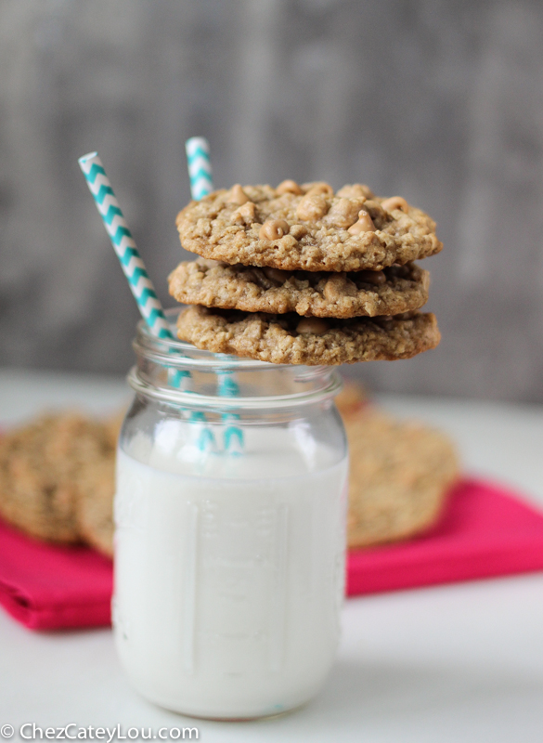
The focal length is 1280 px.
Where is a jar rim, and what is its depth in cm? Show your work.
Pixel: (222, 364)
Edge pixels: (136, 355), (337, 392)
Span in the image = sqrt((337 - 136)^2 + (392 - 355)^2) = 204 px
Actual span ≈ 7.1 cm
Distance = focal length * actual span / span in the image = 1280 * 7.1 / 204 = 44.5 cm
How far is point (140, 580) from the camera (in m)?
0.452
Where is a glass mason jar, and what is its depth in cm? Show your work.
Pixel: (227, 529)
Edge pixels: (227, 357), (230, 716)
Span in the image = sqrt((230 - 227)^2 + (716 - 357)^2) = 359 px
Actual span ≈ 12.5 cm
Distance = focal length * actual span / span in the image = 1280 * 12.5 / 359 = 44.6 cm
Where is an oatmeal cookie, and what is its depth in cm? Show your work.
Pixel: (306, 228)
Edge pixels: (176, 222), (434, 233)
Span in the image = sqrt((434 - 176)^2 + (233 - 222)^2) = 258 px
Actual span ≈ 8.2 cm
Distance = focal length * actual span / span in the image = 1280 * 8.2 / 258 = 40.7 cm
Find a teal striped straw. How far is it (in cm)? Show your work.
Pixel: (199, 192)
Edge pixels: (196, 136), (235, 451)
Span in the image = sqrt((235 - 196)^2 + (451 - 136)^2) = 317 px
Actual span ≈ 11.6 cm
Distance = focal length * actual span / span in the image = 1280 * 11.6 / 317 = 46.8 cm
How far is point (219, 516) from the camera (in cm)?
43.7
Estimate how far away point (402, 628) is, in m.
0.536
